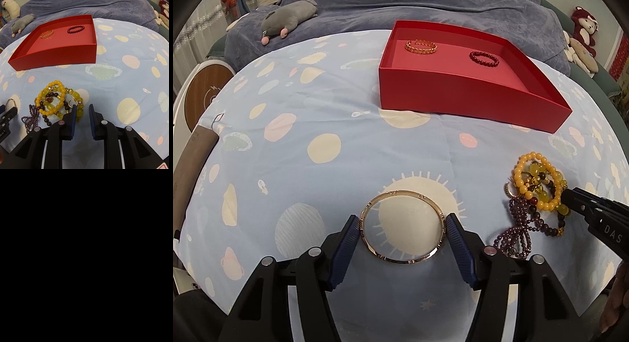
(1) Is the spot at (26,82) in front of the spot at (35,50), as seen from the camera?
Options: No | Yes
Solution: Yes
(2) How far away does the spot at (92,77) sit from the point where this was shot?
Options: 9.6 inches | 3.7 inches | 2.3 inches | 5.9 inches
Solution: 5.9 inches
(3) I'd like to know the distance between the spot at (26,82) and the spot at (35,50).
Options: 3.5 inches | 1.8 inches | 2.5 inches | 4.9 inches
Solution: 4.9 inches
(4) I'd like the distance from the camera to the spot at (130,69).
Options: 3.5 inches | 6.0 inches | 2.0 inches
Solution: 6.0 inches
